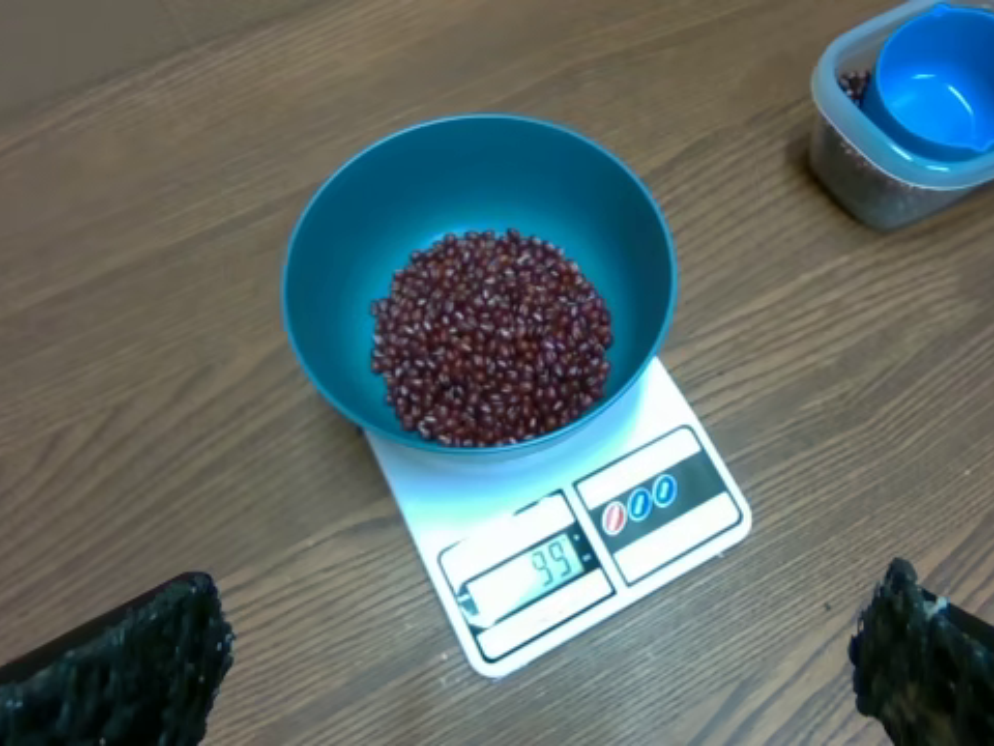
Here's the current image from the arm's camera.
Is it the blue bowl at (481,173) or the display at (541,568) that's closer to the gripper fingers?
display

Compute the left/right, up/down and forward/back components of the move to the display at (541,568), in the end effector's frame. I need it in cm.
0.6 to the left, 15.2 down, 17.6 forward

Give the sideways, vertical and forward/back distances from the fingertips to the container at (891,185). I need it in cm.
18.9 to the right, 0.2 up, 31.3 forward

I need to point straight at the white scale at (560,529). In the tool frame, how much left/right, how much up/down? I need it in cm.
0.3 to the right, 13.9 down

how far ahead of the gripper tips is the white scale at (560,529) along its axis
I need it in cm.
19.0

